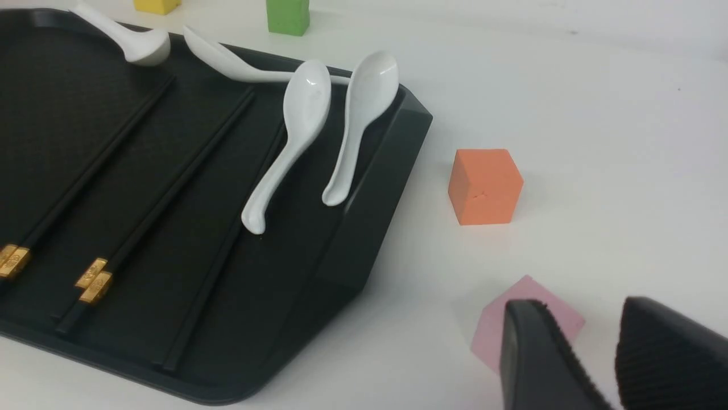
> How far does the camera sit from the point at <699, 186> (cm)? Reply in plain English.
39.9 cm or so.
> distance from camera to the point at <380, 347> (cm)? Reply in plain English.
27.1 cm, roughly.
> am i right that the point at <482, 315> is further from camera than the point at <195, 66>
no
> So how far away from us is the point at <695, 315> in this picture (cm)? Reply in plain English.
30.4 cm.
